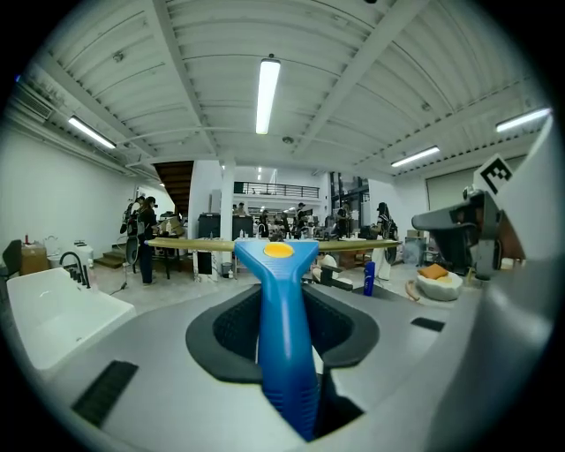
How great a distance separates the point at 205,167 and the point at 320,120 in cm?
306.3

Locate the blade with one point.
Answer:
(184,243)

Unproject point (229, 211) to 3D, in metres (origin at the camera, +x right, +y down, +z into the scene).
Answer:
(-1.099, -0.227, 2.712)

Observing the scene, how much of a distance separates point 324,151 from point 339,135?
690 mm

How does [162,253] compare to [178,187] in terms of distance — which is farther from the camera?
[178,187]

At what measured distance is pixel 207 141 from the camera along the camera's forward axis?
215.7 centimetres

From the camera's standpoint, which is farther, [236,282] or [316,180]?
[316,180]

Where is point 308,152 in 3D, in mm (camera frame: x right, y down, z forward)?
(678, -1707, 2986)

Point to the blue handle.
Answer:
(283, 326)

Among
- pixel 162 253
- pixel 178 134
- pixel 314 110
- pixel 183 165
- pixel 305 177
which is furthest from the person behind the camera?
pixel 305 177

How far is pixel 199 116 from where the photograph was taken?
151.2cm

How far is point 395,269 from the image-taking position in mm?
2690

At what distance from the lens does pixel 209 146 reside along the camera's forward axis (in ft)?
7.555

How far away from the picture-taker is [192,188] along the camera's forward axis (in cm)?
268.7

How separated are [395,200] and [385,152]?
7.919ft

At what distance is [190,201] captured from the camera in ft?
8.805

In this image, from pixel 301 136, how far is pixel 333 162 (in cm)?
162.0

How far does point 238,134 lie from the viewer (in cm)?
228.1

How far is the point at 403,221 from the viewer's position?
362.6 centimetres
